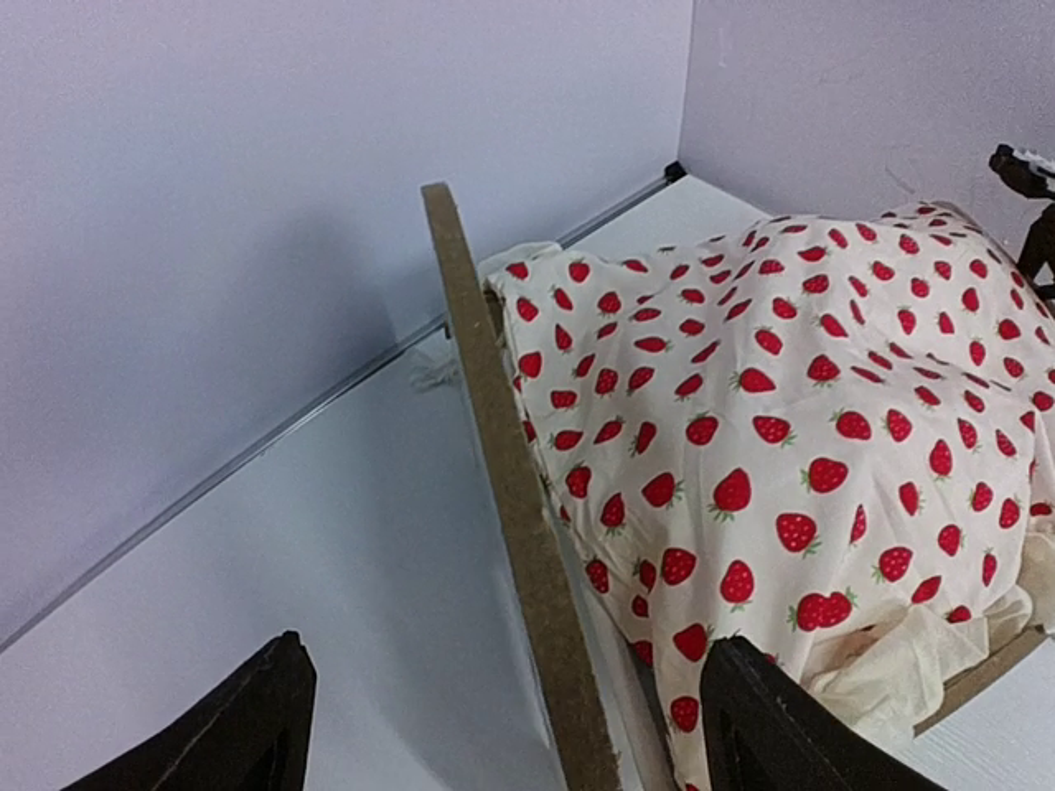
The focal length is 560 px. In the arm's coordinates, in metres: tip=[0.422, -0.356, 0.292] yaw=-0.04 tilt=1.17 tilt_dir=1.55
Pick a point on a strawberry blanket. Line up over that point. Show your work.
Strawberry blanket: at (788, 419)
Where the gripper would land: (530, 763)
Error right in the picture: about 0.123 m
Error up in the picture: about 0.124 m
Picture right, in the arm's axes = (cos(yaw), sin(yaw)) = (cos(-0.04), sin(-0.04)) = (0.999, -0.040)
Picture up, in the arm's axes = (-sin(yaw), cos(yaw)) = (0.040, 0.999)
Move = error right * picture right + error up * picture up = 0.123 * (0.999, -0.040) + 0.124 * (0.040, 0.999) = (0.128, 0.119) m
Goal = tip + move = (0.422, -0.356) + (0.128, 0.119) = (0.550, -0.237) m
Distance to move = sqrt(0.128^2 + 0.119^2) = 0.175 m
Already lined up (within 0.02 m)? 0.175 >= 0.02, so no
